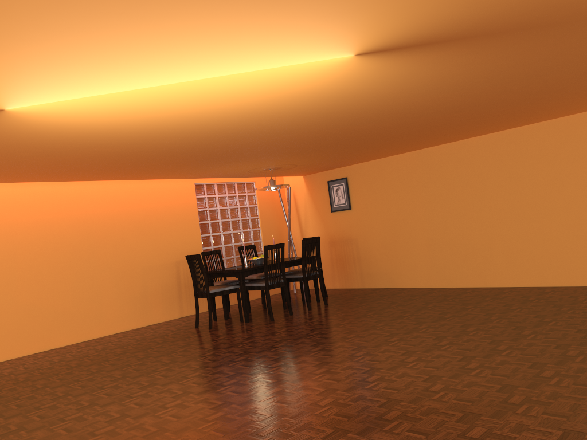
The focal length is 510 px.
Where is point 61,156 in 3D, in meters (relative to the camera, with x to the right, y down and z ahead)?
(-1.78, -0.49, 3.89)

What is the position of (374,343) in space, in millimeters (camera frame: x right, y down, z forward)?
(609, 934, 3845)

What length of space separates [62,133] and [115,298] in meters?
3.13

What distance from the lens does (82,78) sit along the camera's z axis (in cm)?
226

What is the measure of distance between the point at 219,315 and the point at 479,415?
14.2ft

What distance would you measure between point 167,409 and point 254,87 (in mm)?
1875

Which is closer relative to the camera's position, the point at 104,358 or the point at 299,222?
the point at 104,358

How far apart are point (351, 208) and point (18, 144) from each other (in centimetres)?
459

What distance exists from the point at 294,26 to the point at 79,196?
449 centimetres

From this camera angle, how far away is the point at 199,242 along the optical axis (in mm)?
6785

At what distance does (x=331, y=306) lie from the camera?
586 cm

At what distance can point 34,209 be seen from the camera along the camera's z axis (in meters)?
5.37

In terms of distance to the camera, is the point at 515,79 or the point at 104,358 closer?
the point at 515,79

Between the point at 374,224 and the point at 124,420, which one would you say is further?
the point at 374,224

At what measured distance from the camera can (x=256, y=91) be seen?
281 centimetres

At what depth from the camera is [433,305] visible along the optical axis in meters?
5.12

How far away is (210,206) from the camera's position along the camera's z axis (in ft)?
22.9

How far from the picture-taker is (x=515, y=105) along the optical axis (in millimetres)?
4159

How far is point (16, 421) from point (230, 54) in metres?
2.52

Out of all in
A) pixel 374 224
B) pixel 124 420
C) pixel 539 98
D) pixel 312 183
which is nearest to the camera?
pixel 124 420

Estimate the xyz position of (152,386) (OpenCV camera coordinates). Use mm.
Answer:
(-955, 1125, 3434)

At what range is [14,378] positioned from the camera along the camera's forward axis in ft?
13.7

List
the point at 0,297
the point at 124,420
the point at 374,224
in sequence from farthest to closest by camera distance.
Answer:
the point at 374,224 > the point at 0,297 > the point at 124,420
